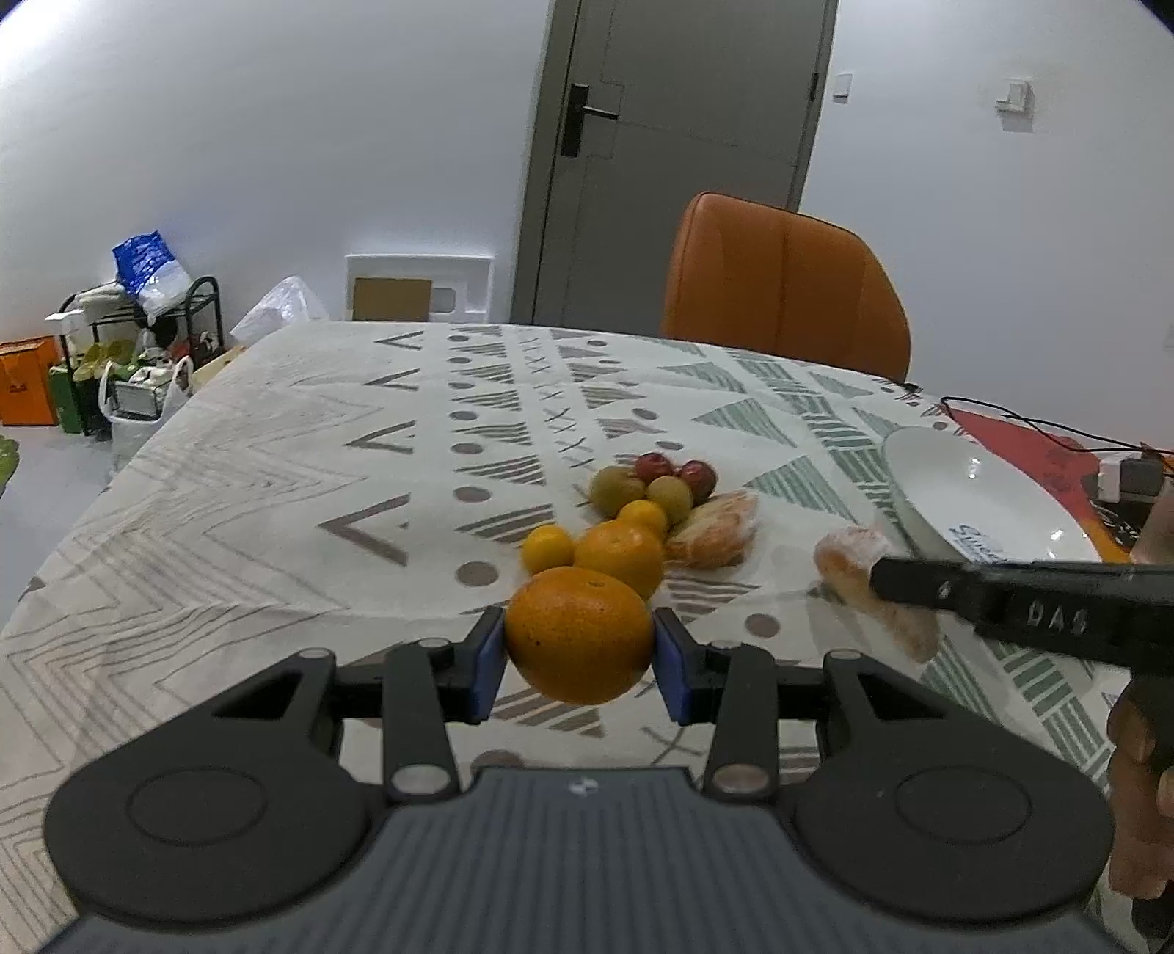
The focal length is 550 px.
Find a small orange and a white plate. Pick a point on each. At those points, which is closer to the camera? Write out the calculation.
Small orange: at (548, 548), depth ~ 23.5 cm
White plate: at (960, 498), depth ~ 35.1 cm
Comparison: 23.5 < 35.1
Closer: small orange
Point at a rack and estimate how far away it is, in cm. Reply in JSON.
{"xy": [197, 299], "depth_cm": 136.1}
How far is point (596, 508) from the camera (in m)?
0.281
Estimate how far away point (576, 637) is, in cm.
12.9
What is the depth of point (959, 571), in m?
0.133
